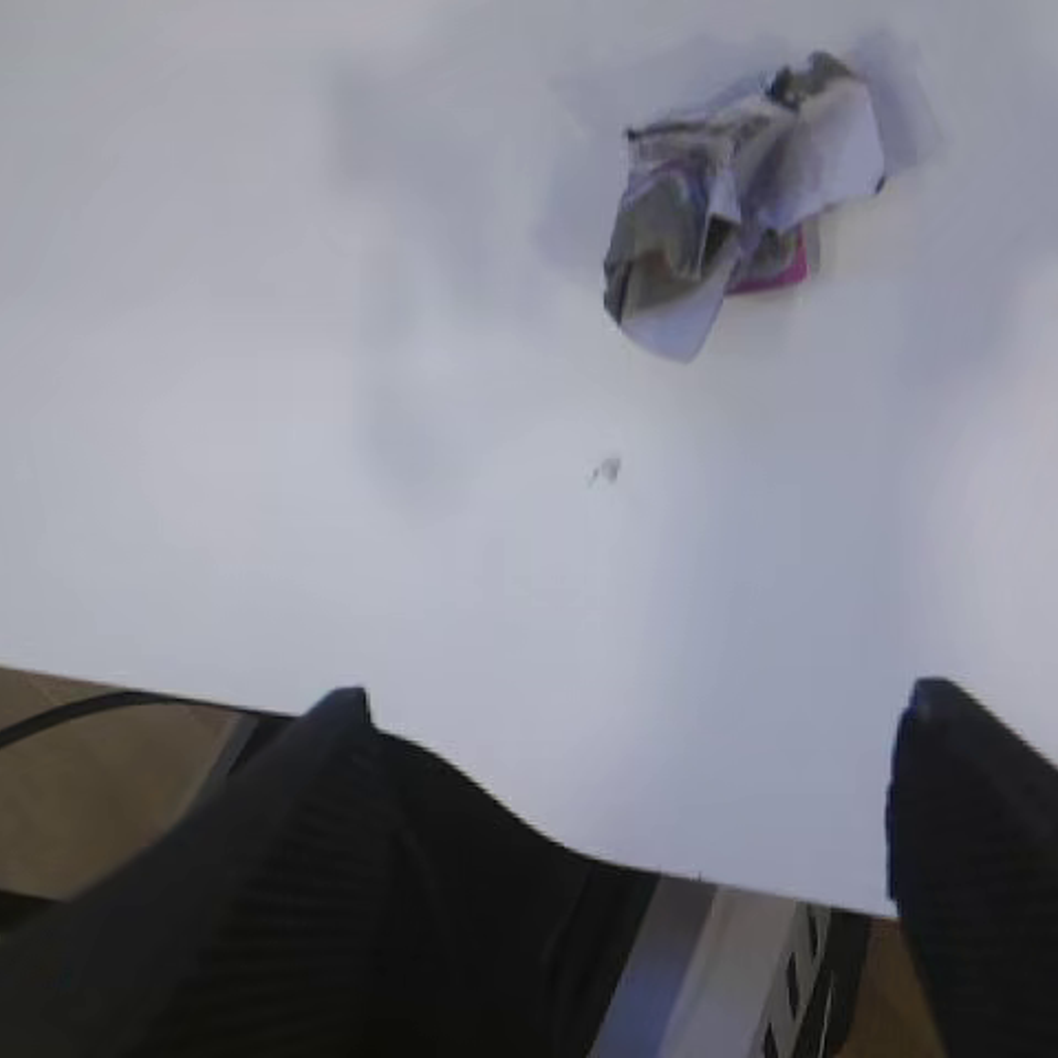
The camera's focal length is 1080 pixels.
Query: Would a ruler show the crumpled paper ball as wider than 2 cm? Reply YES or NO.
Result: YES
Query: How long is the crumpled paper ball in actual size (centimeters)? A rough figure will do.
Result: About 6 cm
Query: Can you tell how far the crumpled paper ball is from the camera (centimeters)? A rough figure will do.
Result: About 18 cm
